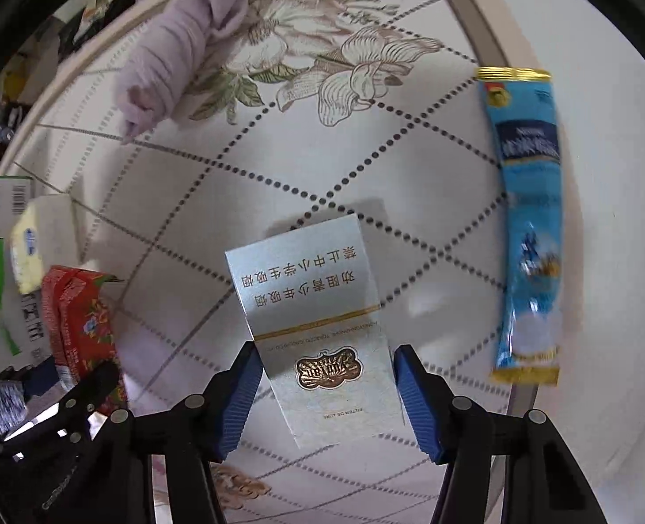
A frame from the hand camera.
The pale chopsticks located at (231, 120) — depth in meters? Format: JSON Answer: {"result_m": null}
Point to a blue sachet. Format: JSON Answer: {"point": [529, 226]}
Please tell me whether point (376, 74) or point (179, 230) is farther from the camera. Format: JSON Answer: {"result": "point (179, 230)"}
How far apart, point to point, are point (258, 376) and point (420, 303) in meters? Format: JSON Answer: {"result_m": 0.08}
